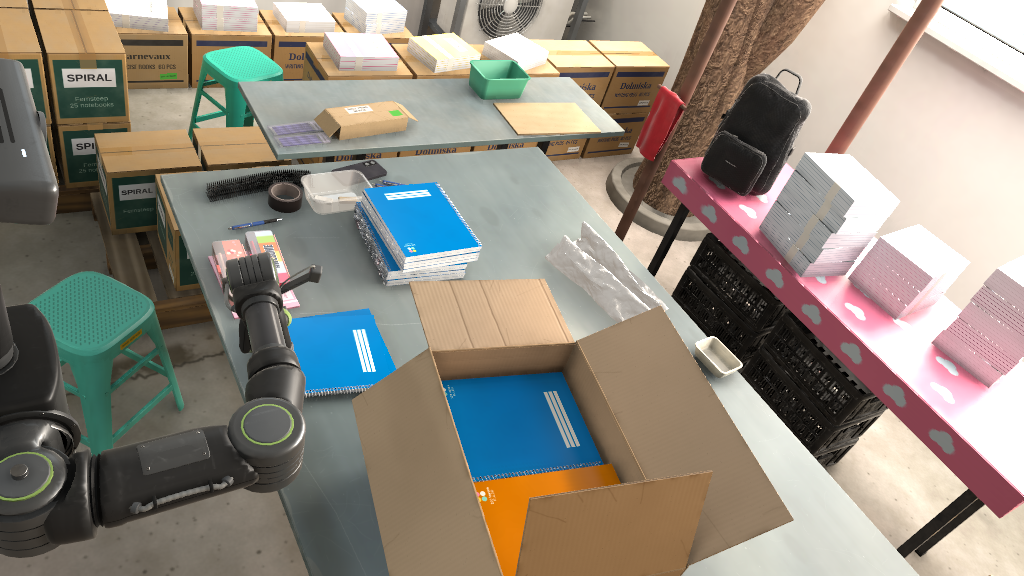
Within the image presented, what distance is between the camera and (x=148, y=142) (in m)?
2.640

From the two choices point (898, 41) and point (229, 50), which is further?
point (229, 50)

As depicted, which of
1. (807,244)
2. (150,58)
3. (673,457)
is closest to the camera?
(673,457)

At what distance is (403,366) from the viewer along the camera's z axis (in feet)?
4.276

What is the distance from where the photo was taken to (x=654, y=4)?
445.8 cm

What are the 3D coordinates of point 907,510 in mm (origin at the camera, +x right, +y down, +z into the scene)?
(1502, 845, 2851)

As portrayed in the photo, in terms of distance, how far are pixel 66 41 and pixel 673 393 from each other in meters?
2.334

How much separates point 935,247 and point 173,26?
327.6 centimetres

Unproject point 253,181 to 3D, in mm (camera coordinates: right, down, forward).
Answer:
(-687, -283, 1994)

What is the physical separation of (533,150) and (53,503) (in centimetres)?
197.7

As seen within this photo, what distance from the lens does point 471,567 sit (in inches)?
41.35

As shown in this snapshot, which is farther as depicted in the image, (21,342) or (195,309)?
(195,309)

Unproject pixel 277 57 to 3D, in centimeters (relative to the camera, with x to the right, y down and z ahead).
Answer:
(-116.6, -114.6, 373.3)

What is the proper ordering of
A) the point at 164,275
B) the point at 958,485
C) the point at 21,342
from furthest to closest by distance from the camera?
the point at 958,485 → the point at 164,275 → the point at 21,342

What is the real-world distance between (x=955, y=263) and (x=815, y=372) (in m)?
0.610

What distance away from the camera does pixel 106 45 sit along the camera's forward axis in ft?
8.286

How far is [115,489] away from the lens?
806 millimetres

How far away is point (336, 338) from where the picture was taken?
1665 millimetres

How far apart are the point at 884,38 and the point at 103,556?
11.668 ft

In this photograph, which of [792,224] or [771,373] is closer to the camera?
[792,224]

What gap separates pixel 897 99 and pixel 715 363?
81.89 inches

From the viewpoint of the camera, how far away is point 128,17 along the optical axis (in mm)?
3302

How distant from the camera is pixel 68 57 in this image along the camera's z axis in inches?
96.25
